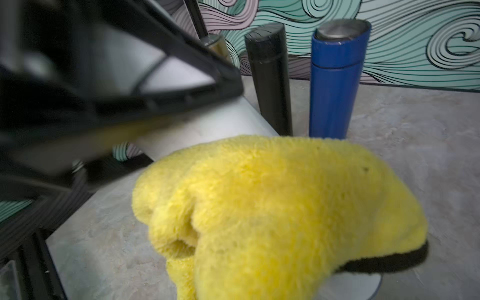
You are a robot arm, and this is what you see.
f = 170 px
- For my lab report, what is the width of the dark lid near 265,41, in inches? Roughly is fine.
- Around 2in.
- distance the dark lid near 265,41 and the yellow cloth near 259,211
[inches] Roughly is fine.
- Around 10in.
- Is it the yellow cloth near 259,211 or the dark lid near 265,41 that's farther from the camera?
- The dark lid.
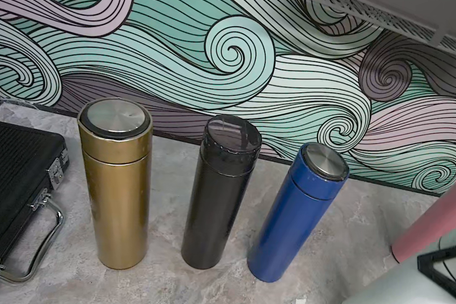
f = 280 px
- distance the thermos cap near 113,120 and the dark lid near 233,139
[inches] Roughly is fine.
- Around 4in.
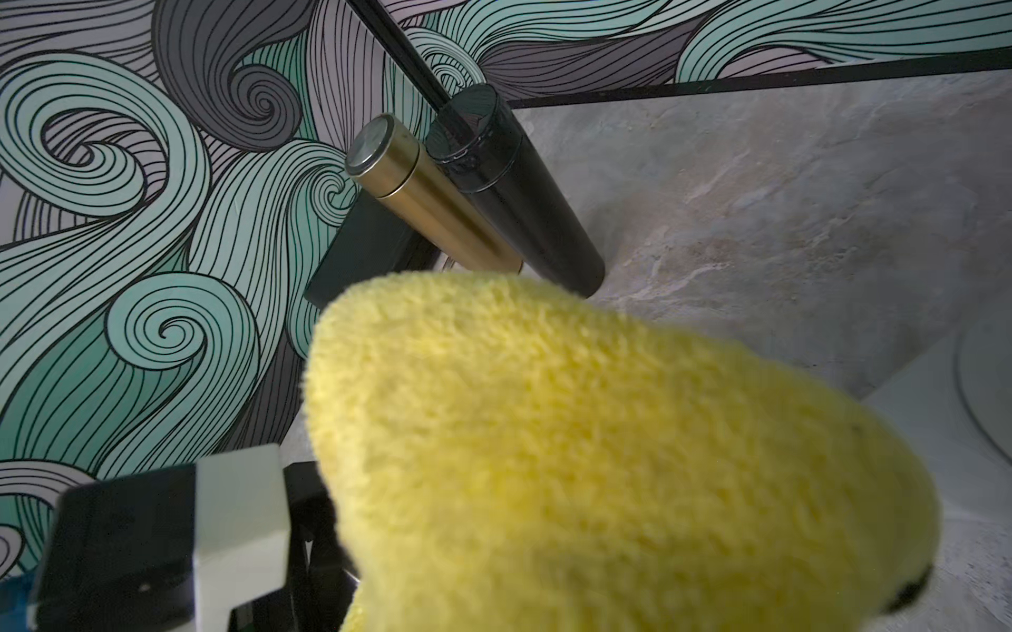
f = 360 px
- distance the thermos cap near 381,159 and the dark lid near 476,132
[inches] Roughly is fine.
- Around 4in.
